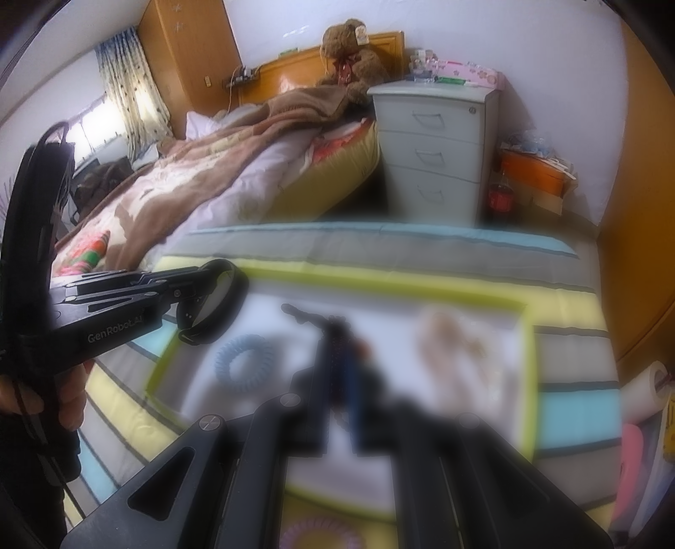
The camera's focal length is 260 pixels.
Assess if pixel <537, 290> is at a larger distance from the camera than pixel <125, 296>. yes
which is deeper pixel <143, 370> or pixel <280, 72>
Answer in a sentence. Of pixel <143, 370> and pixel <280, 72>, the camera is farther from pixel <280, 72>.
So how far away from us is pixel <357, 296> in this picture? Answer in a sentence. The distance from the camera to pixel <357, 296> comes out to 8.3 inches.
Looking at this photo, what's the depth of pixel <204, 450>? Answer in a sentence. In camera coordinates, pixel <204, 450> has a depth of 2.0 inches.
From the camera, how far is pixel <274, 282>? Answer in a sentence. The estimated depth of pixel <274, 282> from the camera is 9.4 inches.
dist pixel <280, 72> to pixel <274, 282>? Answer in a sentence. The straight-line distance between pixel <280, 72> and pixel <274, 282> is 69.9 inches.
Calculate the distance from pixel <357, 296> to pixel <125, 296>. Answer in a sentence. Taking depth into account, pixel <357, 296> and pixel <125, 296> are 6.6 inches apart.
